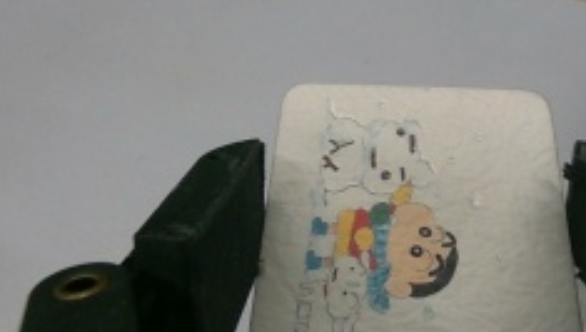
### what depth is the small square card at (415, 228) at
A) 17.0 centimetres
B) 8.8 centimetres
B) 8.8 centimetres

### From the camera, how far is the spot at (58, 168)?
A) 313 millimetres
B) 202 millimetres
A) 313 millimetres

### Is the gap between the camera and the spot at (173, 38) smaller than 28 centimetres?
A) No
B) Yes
A) No

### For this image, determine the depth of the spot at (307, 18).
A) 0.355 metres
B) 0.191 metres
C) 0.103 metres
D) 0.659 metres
A) 0.355 metres

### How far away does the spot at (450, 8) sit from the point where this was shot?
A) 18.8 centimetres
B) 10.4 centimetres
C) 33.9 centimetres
C) 33.9 centimetres

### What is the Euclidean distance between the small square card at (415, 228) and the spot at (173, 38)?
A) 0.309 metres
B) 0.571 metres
A) 0.309 metres

